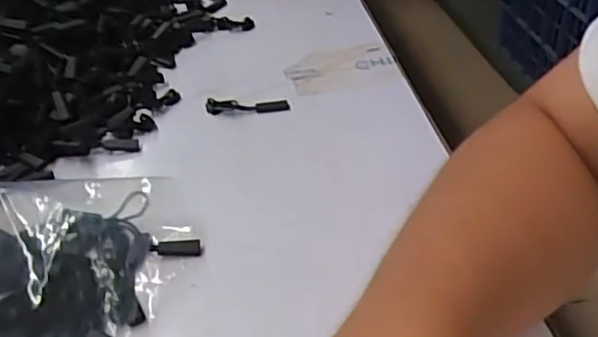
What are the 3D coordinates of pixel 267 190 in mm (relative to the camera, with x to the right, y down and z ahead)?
(-20, 14, 389)

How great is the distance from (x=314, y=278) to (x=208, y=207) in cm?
7.9

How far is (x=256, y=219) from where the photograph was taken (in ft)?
1.213

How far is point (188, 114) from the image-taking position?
0.460 meters

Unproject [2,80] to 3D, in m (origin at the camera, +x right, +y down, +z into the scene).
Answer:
(-0.213, -0.063, 0.445)

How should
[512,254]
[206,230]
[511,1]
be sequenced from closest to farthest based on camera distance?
[512,254]
[206,230]
[511,1]

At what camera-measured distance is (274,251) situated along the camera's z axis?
0.353 meters

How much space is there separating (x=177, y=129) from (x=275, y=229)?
0.427 ft

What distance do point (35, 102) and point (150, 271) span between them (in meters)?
0.177

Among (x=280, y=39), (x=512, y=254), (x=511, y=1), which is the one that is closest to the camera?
(x=512, y=254)

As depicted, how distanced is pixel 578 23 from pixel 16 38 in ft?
4.680

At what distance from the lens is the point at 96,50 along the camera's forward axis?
48.3cm

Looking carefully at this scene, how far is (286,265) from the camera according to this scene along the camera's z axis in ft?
1.137

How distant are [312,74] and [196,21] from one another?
0.132 metres

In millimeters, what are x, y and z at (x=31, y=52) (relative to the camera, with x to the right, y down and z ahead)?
(-198, -86, 460)

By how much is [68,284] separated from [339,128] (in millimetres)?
209

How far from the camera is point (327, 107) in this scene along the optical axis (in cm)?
45.5

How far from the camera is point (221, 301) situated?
1.066ft

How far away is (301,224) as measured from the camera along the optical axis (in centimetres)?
37.1

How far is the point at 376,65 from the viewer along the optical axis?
0.487 m

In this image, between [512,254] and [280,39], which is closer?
[512,254]

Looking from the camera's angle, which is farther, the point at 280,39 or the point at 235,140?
the point at 280,39

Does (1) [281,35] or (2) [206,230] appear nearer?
(2) [206,230]
